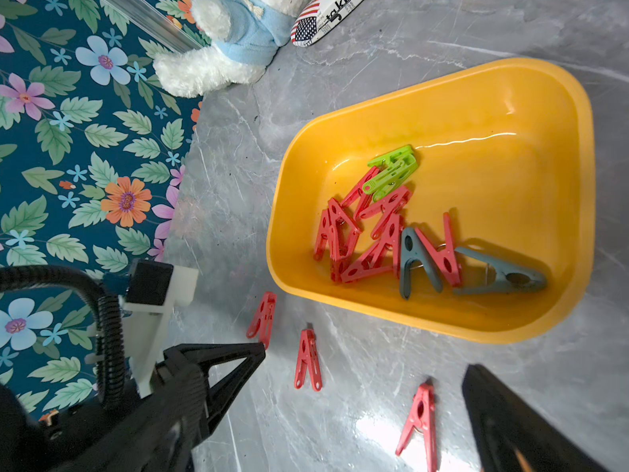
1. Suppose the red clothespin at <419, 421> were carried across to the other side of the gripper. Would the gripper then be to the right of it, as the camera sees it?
yes
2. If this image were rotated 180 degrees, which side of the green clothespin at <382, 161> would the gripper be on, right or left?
right
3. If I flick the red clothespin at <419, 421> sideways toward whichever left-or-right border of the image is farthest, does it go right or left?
left
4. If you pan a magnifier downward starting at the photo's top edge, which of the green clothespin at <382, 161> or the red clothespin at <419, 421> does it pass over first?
the green clothespin
